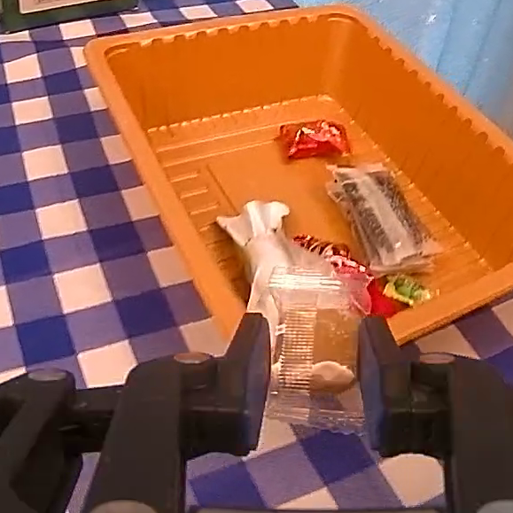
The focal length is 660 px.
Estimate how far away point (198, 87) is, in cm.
45.4
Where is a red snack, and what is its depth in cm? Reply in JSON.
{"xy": [317, 137], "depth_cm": 44.5}
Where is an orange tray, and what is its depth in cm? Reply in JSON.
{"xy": [199, 97], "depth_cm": 45.9}
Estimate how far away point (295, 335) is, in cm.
14.8
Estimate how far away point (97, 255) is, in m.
0.36
